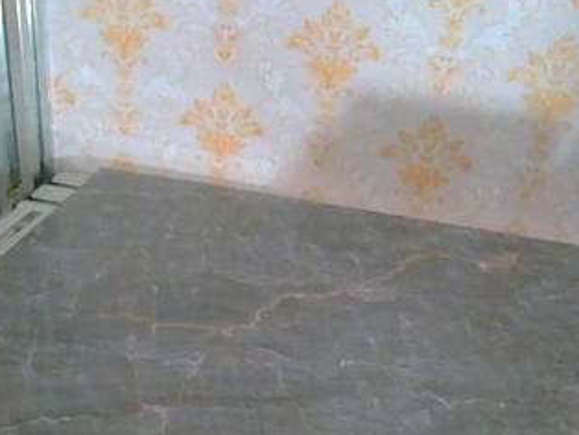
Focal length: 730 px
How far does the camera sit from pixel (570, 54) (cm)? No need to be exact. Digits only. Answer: 46
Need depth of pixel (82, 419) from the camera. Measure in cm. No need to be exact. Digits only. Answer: 28
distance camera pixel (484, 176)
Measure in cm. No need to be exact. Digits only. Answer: 49
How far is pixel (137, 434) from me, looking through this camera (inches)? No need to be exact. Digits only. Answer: 11
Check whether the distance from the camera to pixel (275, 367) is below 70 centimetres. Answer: yes
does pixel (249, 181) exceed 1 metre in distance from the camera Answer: no
